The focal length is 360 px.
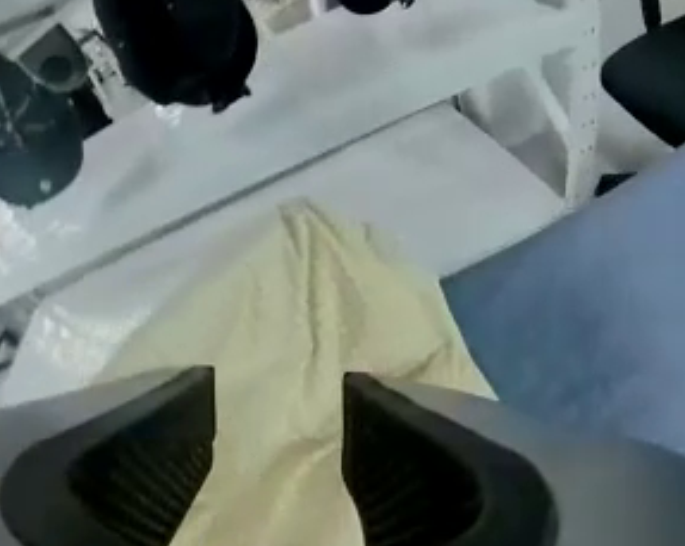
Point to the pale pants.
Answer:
(275,315)

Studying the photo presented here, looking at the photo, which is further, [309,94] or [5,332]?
[5,332]

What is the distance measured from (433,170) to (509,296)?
84.5 centimetres

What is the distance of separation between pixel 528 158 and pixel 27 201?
1316 millimetres

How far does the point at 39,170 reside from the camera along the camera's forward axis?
1.181 feet

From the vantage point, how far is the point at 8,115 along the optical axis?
0.284 metres

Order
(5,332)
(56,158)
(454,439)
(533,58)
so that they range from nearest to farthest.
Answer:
(454,439) < (56,158) < (533,58) < (5,332)

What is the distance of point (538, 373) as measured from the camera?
0.178 m

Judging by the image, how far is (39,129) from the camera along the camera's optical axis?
0.323 meters

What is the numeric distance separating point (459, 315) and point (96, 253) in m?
0.578

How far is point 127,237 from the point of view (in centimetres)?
52.0

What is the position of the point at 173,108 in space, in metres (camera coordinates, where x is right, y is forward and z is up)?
(-0.398, 0.732, 0.384)

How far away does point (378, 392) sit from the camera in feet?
0.338

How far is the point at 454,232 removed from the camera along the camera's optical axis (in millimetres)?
842

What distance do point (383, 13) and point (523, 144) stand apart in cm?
73.3

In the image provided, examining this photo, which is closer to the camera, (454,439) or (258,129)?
(454,439)

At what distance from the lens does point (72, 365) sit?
1063 millimetres

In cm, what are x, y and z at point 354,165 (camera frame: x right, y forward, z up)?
(4.3, 111.7, 33.8)
